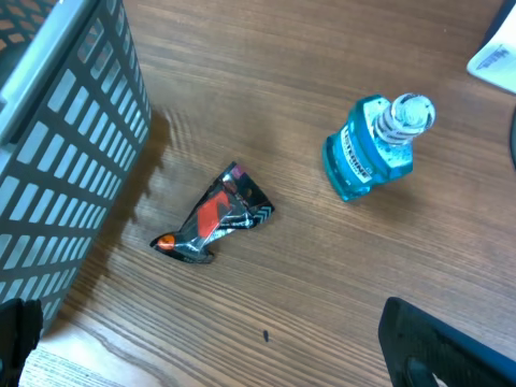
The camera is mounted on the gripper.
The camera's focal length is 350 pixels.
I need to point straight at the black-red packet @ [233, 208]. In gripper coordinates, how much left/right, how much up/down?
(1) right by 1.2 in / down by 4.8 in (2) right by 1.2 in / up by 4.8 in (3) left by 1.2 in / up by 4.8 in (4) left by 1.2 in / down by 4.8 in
1
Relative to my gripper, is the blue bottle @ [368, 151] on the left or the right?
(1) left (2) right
2
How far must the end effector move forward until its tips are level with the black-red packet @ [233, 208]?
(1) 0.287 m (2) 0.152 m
1
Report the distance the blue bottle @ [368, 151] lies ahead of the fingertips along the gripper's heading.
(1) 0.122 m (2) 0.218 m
2
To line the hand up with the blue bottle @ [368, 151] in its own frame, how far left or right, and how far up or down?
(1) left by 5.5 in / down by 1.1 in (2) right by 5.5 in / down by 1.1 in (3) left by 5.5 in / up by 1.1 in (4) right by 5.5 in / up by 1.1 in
2
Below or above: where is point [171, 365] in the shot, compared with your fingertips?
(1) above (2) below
2
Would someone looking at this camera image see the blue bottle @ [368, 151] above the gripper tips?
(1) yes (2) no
1
